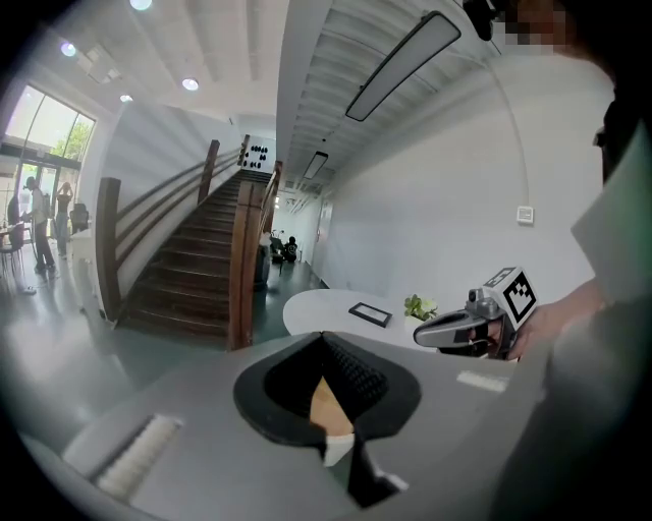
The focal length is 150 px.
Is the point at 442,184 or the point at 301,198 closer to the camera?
the point at 442,184

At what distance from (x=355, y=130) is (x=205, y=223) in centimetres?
262.7

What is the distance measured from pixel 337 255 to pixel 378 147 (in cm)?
184.0

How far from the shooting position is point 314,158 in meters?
2.239

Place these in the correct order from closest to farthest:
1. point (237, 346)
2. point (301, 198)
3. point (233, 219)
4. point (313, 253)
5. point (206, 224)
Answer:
point (237, 346)
point (206, 224)
point (233, 219)
point (313, 253)
point (301, 198)

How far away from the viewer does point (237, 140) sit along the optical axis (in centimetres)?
354.3

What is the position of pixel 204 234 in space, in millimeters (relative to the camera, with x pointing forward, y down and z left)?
(1859, -339, 1695)

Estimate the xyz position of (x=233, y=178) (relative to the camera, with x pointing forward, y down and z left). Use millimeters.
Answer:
(3507, -2138, 2396)

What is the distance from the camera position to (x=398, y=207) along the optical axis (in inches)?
55.22

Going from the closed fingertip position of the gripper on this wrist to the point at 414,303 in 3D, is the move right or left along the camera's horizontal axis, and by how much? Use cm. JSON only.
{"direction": "right", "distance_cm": 29.6}

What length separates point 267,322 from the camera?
1633mm

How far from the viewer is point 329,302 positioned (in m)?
0.671

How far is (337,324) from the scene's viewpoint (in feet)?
1.669

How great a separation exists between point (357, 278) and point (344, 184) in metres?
1.828

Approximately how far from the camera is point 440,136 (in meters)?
0.893

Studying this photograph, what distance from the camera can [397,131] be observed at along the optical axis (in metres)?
1.388

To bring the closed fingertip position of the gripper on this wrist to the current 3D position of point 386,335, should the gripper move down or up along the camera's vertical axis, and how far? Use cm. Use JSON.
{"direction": "down", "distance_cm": 20.9}

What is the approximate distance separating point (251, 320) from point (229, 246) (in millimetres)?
1223

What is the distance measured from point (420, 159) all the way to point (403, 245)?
2.719 ft

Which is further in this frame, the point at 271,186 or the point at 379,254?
the point at 271,186

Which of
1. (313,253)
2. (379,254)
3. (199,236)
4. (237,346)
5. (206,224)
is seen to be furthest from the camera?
(313,253)

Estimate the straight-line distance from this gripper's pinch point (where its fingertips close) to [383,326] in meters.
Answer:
0.498

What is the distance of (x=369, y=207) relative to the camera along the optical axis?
191.3cm

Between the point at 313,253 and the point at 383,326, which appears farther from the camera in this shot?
the point at 313,253

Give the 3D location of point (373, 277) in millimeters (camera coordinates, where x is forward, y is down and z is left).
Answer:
(1699, 217, -567)

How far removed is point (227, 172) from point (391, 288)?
14.676 ft

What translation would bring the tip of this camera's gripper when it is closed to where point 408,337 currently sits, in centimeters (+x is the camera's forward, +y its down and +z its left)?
(35.1, 22.2, -28.5)
